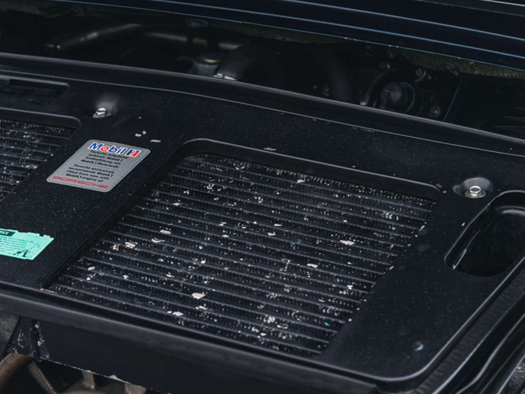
- Before I go further, how long is the mobil 1 sticker at (97, 165)? Answer in metres.
- 0.10 metres
